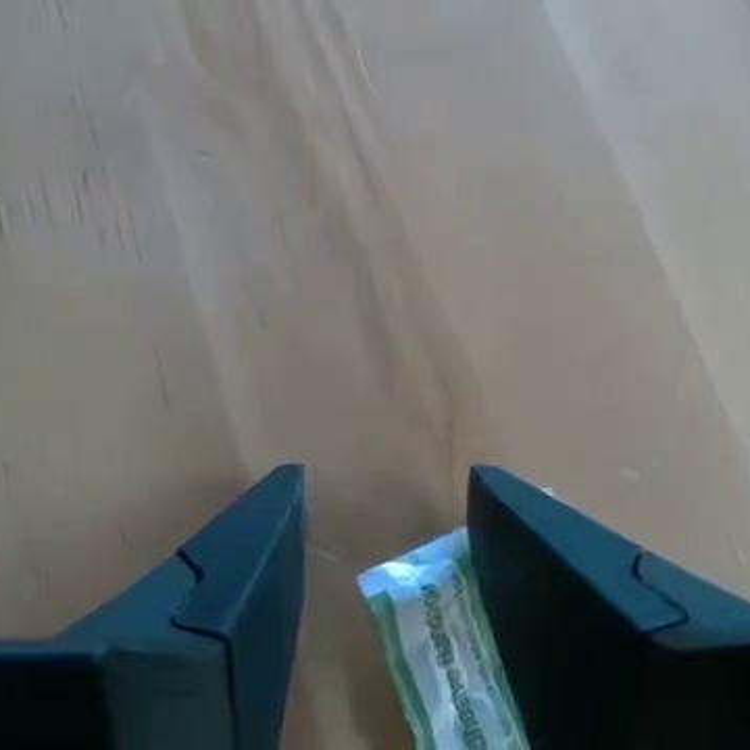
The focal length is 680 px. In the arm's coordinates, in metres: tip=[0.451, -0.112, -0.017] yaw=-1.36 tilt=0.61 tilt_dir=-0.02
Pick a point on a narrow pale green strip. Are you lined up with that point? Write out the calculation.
Narrow pale green strip: pixel (434, 638)
Going straight down, the gripper lands at: (399, 488)
Offset right in the picture ~ 0.003 m
Offset up in the picture ~ -0.022 m
Picture right, in the arm's axes = (cos(yaw), sin(yaw)) = (cos(-1.36), sin(-1.36)) = (0.209, -0.978)
Picture up, in the arm's axes = (-sin(yaw), cos(yaw)) = (0.978, 0.209)
Move = offset right * picture right + offset up * picture up = 0.003 * (0.209, -0.978) + (-0.022) * (0.978, 0.209) = (-0.021, -0.008) m
Goal = tip + move = (0.451, -0.112) + (-0.021, -0.008) = (0.430, -0.120) m
Distance to move = sqrt((-0.021)**2 + (-0.008)**2) = 0.022 m
Lined up (within 0.02 m)? 0.022 >= 0.02, so no
